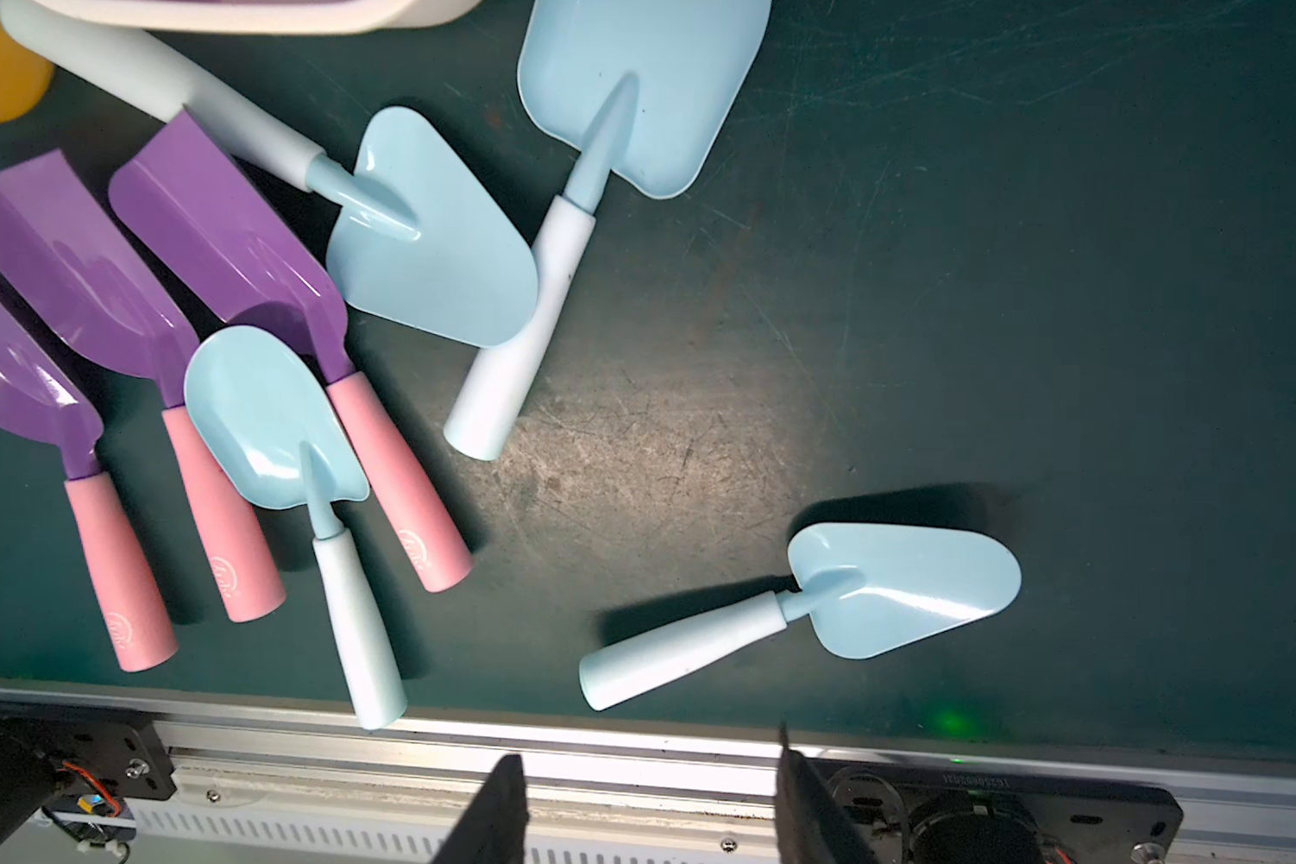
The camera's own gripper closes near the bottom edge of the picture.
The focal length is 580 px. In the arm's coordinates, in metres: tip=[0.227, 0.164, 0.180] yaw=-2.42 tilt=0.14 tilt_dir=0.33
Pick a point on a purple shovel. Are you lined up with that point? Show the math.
Purple shovel: pixel (31, 213)
Where the gripper would land: (693, 423)
Offset right in the image ≈ -0.264 m
Offset up in the image ≈ 0.078 m
Image right, in the arm's axes = (cos(yaw), sin(yaw)) = (cos(-2.42), sin(-2.42)) = (-0.751, -0.661)
Image up, in the arm's axes = (-sin(yaw), cos(yaw)) = (0.661, -0.751)
Move = offset right × image right + offset up × image up = -0.264 × (-0.751, -0.661) + 0.078 × (0.661, -0.751) = (0.250, 0.116) m
Goal = tip + move = (0.227, 0.164) + (0.250, 0.116) = (0.477, 0.280) m
Distance to move = √(0.250² + 0.116²) = 0.276 m
Lined up (within 0.02 m)? 0.276 ≥ 0.02, so no
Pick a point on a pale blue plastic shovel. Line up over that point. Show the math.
Pale blue plastic shovel: pixel (255, 400)
Where the gripper would land: (693, 423)
Offset right in the image ≈ -0.196 m
Offset up in the image ≈ 0.006 m
Image right, in the arm's axes = (cos(yaw), sin(yaw)) = (cos(-2.42), sin(-2.42)) = (-0.751, -0.661)
Image up, in the arm's axes = (-sin(yaw), cos(yaw)) = (0.661, -0.751)
Move = offset right × image right + offset up × image up = -0.196 × (-0.751, -0.661) + 0.006 × (0.661, -0.751) = (0.151, 0.125) m
Goal = tip + move = (0.227, 0.164) + (0.151, 0.125) = (0.378, 0.289) m
Distance to move = √(0.151² + 0.125²) = 0.196 m
Lined up before moving (within 0.02 m)? 0.196 ≥ 0.02, so no
